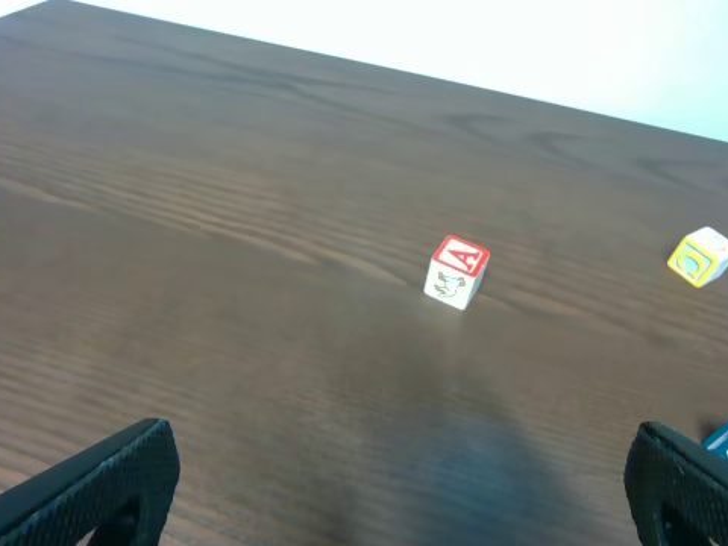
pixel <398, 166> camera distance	433 mm.
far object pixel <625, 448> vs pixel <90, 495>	Pixel <625, 448>.
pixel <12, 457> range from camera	232 mm.
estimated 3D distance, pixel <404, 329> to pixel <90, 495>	238 mm.
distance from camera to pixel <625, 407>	276 mm.
